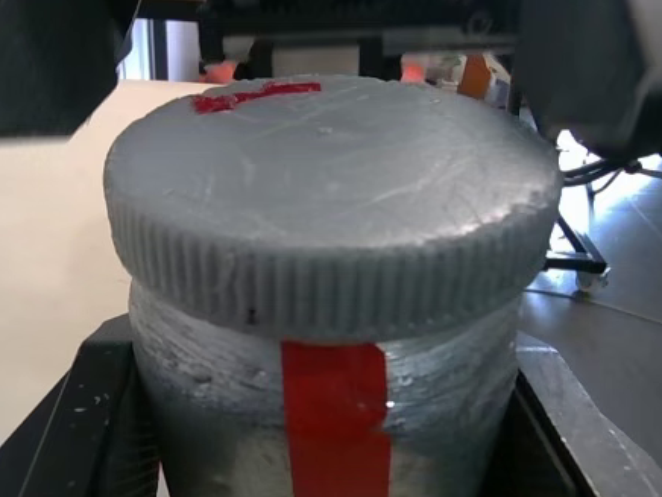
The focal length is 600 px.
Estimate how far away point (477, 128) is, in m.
0.068
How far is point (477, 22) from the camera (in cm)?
12.3
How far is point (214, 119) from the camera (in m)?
0.071
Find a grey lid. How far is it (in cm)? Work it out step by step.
Location: (372, 210)
Edge pixels: (108, 208), (556, 208)
Apparent span = 556 - 108 = 448 px
True span ~ 4.5 cm
Depth = focal length * true span / apparent span = 600 * 4.5 / 448 = 6.0 cm
